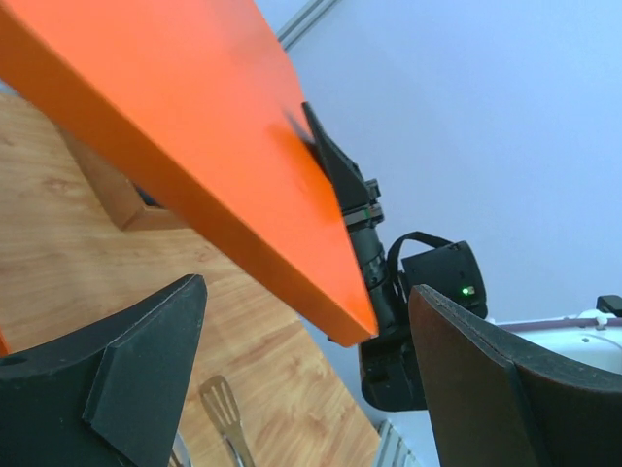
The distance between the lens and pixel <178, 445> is 40.4 centimetres.
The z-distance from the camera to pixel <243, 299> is 68.4 centimetres.
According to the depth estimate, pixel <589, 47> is 69.9 centimetres from the camera.
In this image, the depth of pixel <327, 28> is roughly 82.9 centimetres.
